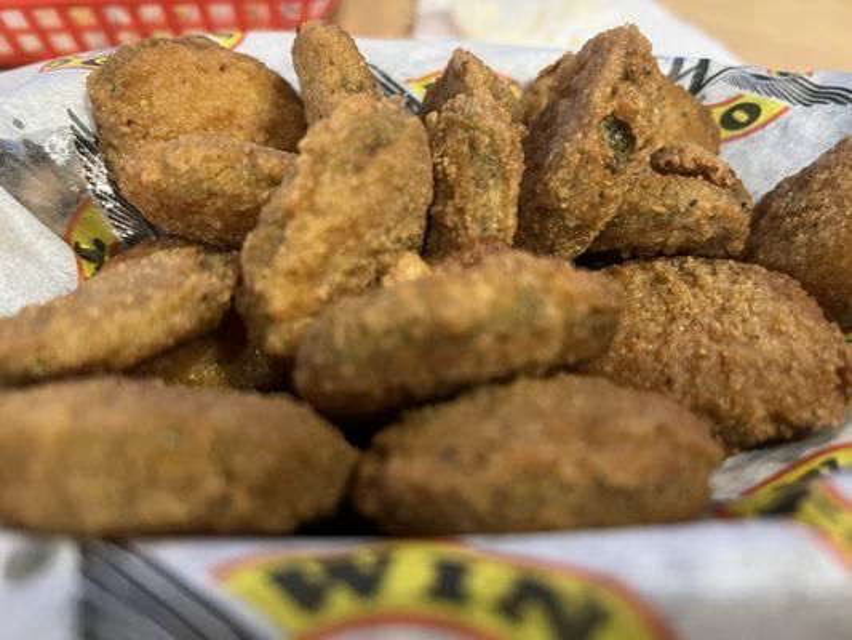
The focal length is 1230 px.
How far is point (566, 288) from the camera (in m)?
0.157
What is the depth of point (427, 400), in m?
0.161
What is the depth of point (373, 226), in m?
0.176
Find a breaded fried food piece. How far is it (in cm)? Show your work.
Pixel: (539, 461)
Edges: (357, 474), (718, 448)
Span in the image = √((718 - 357)² + (474 - 448)²) = 362 px
Physical span ≈ 4.3 cm
Distance = focal length × physical span / span in the image = 1230 × 4.3 / 362 = 14.6 cm
